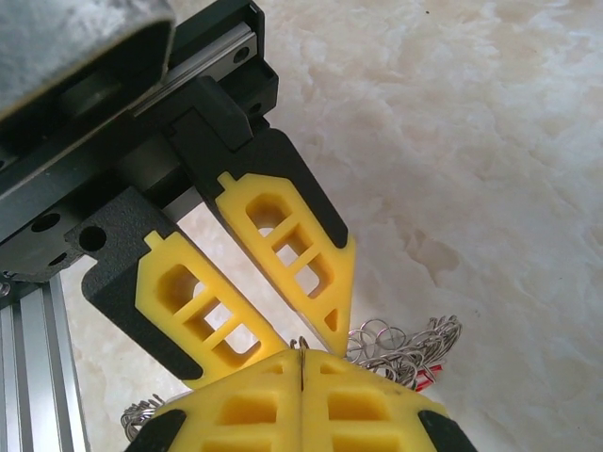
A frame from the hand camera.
For this image, determine the depth of the surface at (566, 134). (Unit: centimeters)
It's 28.8 cm away.
how far away is the surface at (558, 188) from the camera in this shot
(Unit: centimeters)
Close to 26.9 cm.
What is the depth value of the surface at (80, 153), in centimeters?
9.1 cm, roughly.
Distance of the surface at (206, 85) from camera < 4.4 cm?
No.
camera to the surface at (221, 296) distance pls
(Unit: centimeters)
10.0 cm.
does the surface at (47, 404) exceed 18 cm in distance from the camera
Yes.
camera to the surface at (374, 392) distance pls
(Unit: centimeters)
7.0 cm.
What is the Euclidean distance between the surface at (221, 296) and the surface at (566, 134), in centimeters?
31.1 cm or so.
